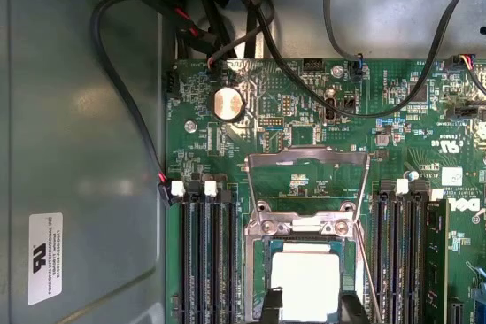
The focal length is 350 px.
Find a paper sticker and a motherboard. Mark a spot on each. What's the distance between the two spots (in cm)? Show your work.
Paper sticker: pixel (46, 226), depth ~ 12.1 cm
Motherboard: pixel (429, 204), depth ~ 21.4 cm
Offset across the image ~ 17.3 cm
Depth offset = 21.4 - 12.1 = 9.3 cm
Total distance = sqrt(offset across the image**2 + depth offset**2) = sqrt(17.3**2 + 9.3**2) = 19.6 cm
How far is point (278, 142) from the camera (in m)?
0.23
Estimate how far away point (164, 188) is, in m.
0.21
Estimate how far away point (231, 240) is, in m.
0.23
